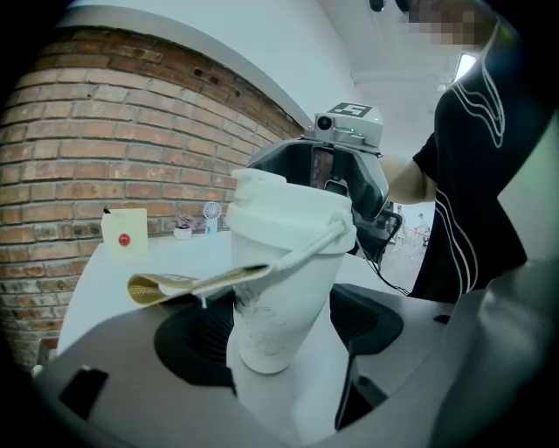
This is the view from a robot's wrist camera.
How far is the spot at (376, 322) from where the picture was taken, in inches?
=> 1.7 in
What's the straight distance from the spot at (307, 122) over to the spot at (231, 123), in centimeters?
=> 45.8 cm
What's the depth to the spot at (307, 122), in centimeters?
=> 66.9 cm
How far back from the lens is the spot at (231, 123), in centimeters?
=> 46.2 cm
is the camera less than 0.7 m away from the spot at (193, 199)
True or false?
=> true
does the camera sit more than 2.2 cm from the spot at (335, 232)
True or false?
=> true
